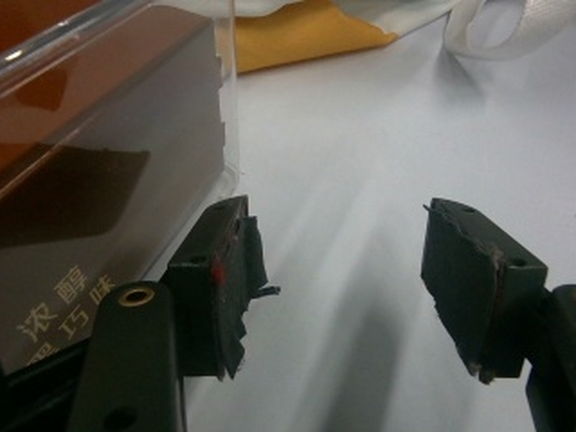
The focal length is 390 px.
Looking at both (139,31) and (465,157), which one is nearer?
(139,31)

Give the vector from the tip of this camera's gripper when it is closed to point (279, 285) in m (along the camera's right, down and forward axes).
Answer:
(-0.016, 0.020, 0.011)

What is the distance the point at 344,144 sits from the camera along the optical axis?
160mm

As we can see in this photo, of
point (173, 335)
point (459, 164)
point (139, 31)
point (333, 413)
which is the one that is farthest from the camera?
point (459, 164)

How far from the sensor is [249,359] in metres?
0.109

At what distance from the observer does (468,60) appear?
20.5cm

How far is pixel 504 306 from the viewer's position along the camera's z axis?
68mm

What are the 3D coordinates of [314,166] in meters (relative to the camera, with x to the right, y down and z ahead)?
(0.010, -0.019, 0.152)

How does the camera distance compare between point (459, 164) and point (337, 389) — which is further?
point (459, 164)

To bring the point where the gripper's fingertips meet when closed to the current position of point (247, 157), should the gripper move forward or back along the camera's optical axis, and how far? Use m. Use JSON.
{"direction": "forward", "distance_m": 0.041}

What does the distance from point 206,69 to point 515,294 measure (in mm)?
87

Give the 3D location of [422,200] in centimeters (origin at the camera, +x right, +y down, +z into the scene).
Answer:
(5.1, -0.6, 14.7)

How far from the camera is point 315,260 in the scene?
5.06 inches

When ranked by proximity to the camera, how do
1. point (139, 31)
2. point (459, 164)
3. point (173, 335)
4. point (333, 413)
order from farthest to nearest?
point (459, 164)
point (333, 413)
point (139, 31)
point (173, 335)

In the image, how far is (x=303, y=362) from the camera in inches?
4.30

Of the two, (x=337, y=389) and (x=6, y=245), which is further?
(x=337, y=389)

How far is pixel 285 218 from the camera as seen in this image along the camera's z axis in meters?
0.136

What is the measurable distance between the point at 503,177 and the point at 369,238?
0.222 feet

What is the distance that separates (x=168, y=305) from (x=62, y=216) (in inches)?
1.11

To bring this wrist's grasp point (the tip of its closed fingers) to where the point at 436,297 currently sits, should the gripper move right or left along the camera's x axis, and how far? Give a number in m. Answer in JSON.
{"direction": "right", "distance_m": 0.021}

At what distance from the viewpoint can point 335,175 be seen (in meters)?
0.150

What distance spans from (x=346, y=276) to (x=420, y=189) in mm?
50

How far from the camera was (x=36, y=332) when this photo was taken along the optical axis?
3.05 inches

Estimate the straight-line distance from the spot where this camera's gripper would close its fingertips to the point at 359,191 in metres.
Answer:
0.039

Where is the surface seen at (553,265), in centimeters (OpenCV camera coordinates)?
(9.4, 1.7, 13.4)

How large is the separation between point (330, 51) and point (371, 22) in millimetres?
26
